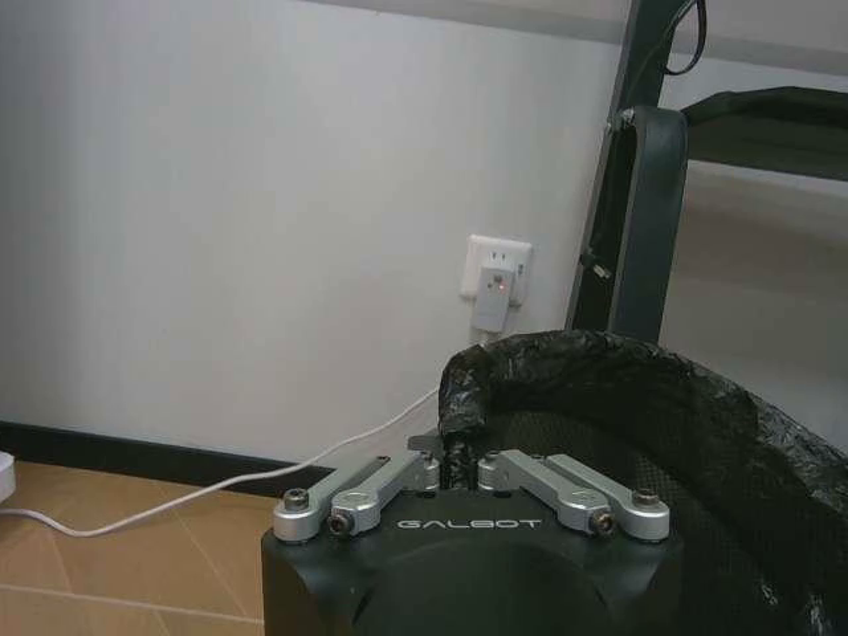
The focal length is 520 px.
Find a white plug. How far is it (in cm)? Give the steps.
Position in the image: (496, 281)
Edges: (486, 330), (498, 268)
Span in the image = √((498 − 486)² + (330 − 268)²) = 63 px
True span ≈ 8.4 cm
Depth = focal length × true span / span in the image = 520 × 8.4 / 63 = 69.3 cm
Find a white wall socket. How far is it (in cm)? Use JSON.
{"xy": [498, 252], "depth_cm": 69.8}
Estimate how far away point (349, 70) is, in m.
0.658
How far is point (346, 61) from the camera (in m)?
0.656
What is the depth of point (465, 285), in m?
0.712
